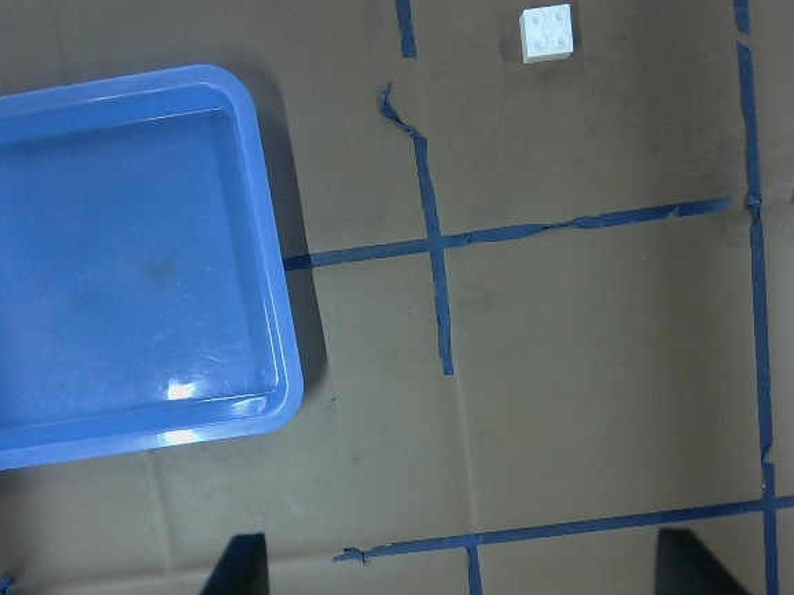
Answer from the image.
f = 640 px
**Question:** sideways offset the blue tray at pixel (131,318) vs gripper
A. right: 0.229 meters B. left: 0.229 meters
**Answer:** B

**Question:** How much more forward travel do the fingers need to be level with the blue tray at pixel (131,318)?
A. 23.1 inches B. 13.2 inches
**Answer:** B

